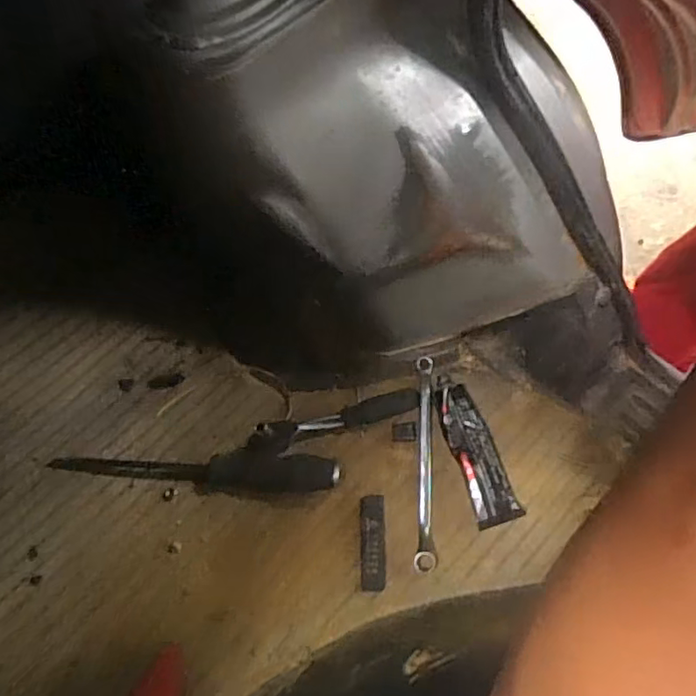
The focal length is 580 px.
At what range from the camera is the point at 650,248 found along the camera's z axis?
1.560 meters

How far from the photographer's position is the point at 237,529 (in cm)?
52.1

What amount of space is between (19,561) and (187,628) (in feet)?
0.534

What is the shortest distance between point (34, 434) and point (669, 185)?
168.5 cm

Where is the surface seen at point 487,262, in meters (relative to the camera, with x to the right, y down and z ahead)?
(0.125, -0.076, 0.520)

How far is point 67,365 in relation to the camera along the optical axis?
58.0 cm

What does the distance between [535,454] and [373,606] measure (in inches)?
7.81

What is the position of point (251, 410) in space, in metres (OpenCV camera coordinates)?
(-0.092, 0.060, 0.554)

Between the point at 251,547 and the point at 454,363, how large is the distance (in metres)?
0.256

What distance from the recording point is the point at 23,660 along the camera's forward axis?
1.583 ft

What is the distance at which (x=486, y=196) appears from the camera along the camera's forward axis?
494 mm

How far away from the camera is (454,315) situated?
0.552m

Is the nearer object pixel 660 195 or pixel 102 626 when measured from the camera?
pixel 102 626

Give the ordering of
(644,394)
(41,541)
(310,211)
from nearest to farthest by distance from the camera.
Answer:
1. (310,211)
2. (41,541)
3. (644,394)

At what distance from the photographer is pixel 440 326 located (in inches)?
21.94

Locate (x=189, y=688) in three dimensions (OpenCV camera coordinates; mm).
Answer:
(-129, 278, 476)

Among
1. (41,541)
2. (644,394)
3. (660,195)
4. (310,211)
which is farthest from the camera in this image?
(660,195)

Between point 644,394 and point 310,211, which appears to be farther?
point 644,394

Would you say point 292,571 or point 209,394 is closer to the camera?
point 292,571

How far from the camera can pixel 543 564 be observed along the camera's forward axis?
1.650 feet

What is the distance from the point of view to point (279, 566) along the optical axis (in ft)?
1.680

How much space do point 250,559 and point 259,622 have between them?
0.052m

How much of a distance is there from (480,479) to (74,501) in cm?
36.9
